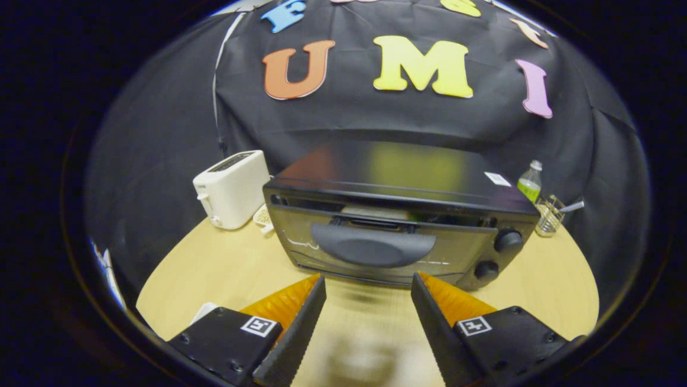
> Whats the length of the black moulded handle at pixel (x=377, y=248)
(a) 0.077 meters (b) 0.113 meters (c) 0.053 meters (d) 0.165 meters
(b) 0.113 meters
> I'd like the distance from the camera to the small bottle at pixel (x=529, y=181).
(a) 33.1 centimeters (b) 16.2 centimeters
(a) 33.1 centimeters
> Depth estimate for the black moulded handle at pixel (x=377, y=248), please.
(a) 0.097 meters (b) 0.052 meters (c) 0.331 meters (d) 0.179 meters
(d) 0.179 meters
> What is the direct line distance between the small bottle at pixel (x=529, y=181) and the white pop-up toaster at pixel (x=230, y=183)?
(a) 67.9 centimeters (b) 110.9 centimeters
(a) 67.9 centimeters
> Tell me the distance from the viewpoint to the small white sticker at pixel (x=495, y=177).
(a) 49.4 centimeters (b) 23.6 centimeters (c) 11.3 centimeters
(b) 23.6 centimeters
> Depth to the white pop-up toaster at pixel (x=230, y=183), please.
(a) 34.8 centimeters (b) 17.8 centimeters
(a) 34.8 centimeters
